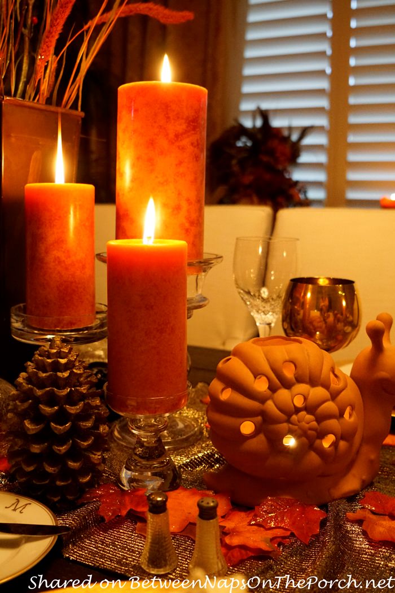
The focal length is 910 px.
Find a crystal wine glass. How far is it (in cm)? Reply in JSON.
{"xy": [264, 275], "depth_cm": 114.2}
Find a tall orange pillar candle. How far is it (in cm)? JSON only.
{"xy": [146, 325], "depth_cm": 80.4}
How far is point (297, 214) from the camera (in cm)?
178.4
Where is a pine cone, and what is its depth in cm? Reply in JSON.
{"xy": [56, 426], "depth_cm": 81.5}
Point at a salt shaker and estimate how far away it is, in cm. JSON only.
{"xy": [158, 537], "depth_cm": 72.7}
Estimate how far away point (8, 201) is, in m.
1.032
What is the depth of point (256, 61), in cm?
297.7
